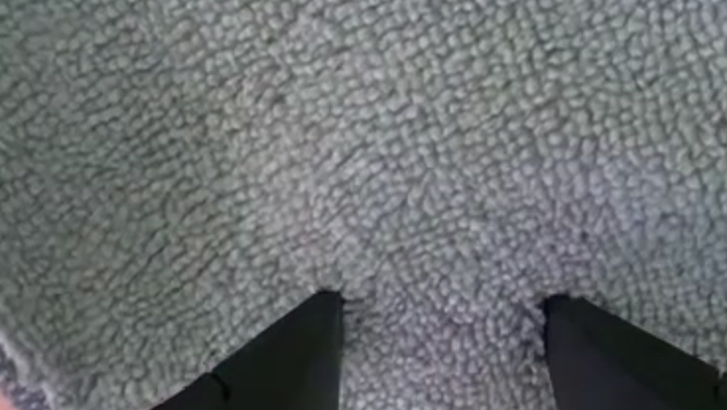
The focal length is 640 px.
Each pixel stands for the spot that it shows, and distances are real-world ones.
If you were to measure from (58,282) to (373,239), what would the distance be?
0.057 m

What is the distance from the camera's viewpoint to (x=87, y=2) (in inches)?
3.93

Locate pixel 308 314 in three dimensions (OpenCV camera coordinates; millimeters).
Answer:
(-8, 16, 93)

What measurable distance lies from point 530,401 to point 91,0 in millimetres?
96

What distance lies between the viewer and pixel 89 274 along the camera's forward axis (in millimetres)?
114

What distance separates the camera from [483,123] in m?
0.095

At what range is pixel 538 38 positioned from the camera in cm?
9.1

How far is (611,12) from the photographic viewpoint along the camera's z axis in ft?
0.289

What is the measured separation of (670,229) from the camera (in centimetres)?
9.5

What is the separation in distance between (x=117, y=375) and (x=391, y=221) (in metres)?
0.059

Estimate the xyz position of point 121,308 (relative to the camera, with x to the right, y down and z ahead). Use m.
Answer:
(-0.043, 0.018, 0.115)

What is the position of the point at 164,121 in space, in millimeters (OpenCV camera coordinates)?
(-31, -13, 103)

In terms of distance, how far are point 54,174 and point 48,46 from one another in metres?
0.021

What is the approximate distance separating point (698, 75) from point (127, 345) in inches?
4.08

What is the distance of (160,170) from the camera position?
0.347 ft

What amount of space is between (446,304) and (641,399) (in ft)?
0.125

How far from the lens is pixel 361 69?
95mm

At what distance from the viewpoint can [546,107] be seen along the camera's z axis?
9.3 centimetres
